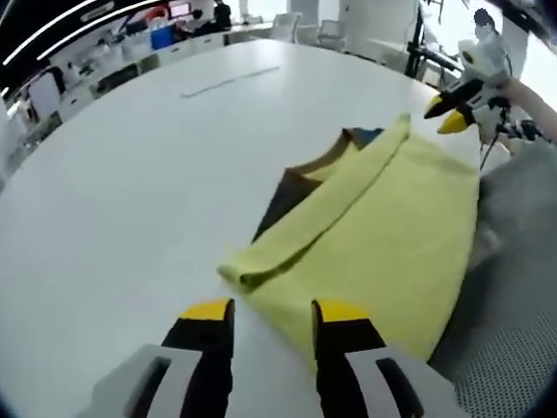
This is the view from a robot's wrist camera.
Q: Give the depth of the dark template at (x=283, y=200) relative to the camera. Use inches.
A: Around 8.1in.
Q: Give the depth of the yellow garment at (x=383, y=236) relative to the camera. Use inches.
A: Around 7.0in.
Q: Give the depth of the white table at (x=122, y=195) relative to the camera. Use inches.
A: Around 8.7in.
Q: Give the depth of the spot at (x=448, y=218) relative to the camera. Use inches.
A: Around 7.2in.
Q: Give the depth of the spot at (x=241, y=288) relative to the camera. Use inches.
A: Around 6.0in.
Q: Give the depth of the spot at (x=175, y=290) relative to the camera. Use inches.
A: Around 6.1in.
